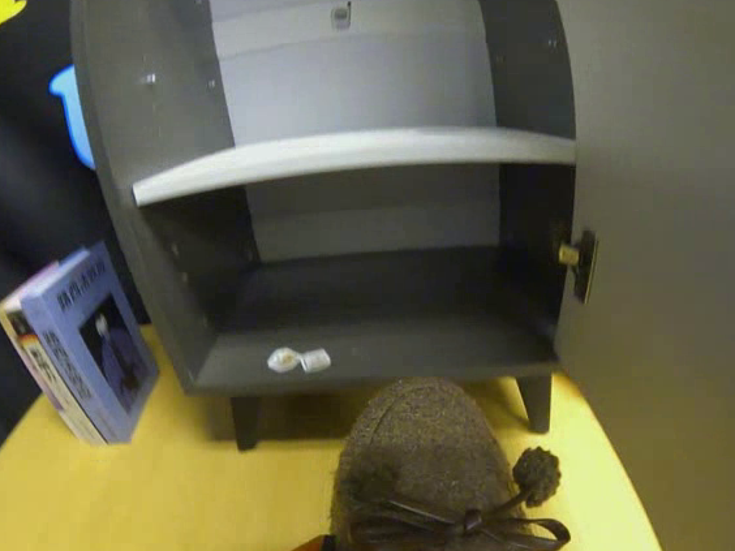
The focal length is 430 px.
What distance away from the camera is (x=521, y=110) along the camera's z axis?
41.4cm

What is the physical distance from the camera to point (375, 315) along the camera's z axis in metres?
0.455

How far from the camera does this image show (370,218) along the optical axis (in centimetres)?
61.0

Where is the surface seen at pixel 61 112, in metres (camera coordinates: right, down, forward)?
(-0.558, -0.401, 0.604)

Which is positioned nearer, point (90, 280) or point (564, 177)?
point (564, 177)

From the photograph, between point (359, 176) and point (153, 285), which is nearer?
point (153, 285)

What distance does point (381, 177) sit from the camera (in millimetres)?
581

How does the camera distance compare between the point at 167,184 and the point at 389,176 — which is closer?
the point at 167,184

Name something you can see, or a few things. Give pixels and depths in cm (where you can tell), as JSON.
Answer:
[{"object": "dark grey shoe cabinet", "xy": [342, 137]}, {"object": "blue boxed book", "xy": [87, 345], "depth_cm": 42.5}, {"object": "brown fuzzy shoe", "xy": [434, 489]}, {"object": "small brass knob", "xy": [571, 254], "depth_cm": 31.2}, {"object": "small white tag", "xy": [306, 361], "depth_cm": 38.7}]

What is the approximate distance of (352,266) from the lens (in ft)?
1.905

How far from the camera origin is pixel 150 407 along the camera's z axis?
0.519 m

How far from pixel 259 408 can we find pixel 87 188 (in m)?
0.593

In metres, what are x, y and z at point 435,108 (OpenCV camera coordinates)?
(0.088, -0.253, 0.514)

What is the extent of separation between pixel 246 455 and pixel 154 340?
0.358m

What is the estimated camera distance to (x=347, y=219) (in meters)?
0.612

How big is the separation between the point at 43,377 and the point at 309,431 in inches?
13.51

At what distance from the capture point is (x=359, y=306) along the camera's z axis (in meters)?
0.478

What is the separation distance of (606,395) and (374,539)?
244 mm
